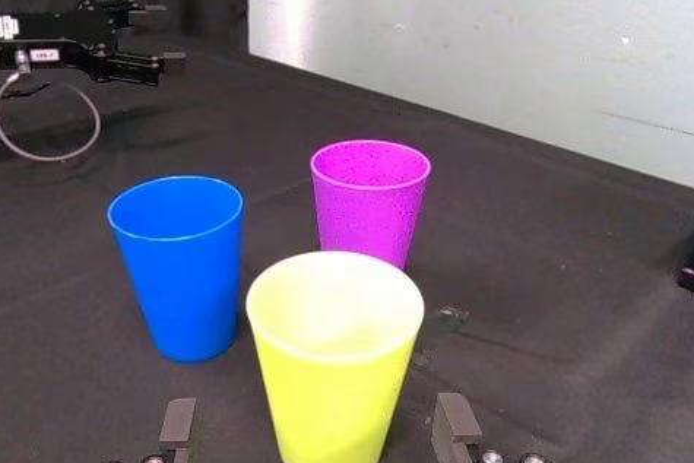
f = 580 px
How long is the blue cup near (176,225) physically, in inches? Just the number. 3.7
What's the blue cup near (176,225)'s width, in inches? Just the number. 2.1
